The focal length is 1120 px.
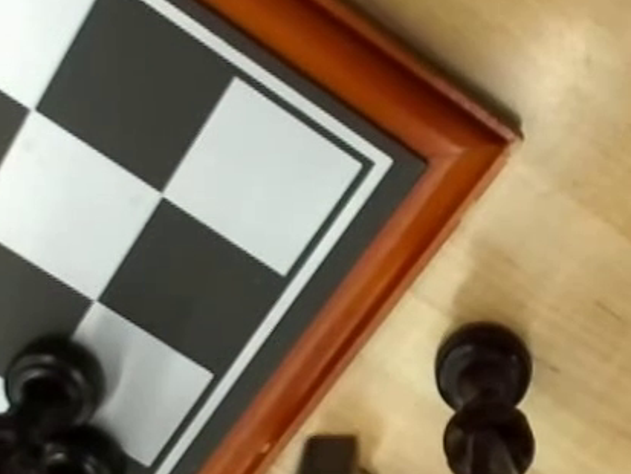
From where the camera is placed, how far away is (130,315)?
0.330 m

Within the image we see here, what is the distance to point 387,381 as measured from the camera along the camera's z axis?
0.346 metres

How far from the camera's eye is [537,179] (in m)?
0.318

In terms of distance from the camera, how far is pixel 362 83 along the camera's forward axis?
0.299 m

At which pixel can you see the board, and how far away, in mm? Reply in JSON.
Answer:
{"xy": [341, 43], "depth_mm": 299}

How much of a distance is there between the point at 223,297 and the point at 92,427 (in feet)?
0.200

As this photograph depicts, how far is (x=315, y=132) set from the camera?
0.303m

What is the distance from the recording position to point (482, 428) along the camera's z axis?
0.940 ft

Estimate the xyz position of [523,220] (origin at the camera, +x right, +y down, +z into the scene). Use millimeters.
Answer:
(60, -5, 323)

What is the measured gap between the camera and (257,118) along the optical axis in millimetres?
305

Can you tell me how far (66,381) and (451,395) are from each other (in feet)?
0.363

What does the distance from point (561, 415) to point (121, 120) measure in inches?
6.15

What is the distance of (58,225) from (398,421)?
116mm

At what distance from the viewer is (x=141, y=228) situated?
0.321 m

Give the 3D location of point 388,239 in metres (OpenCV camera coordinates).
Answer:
(0.020, 0.001, 0.310)
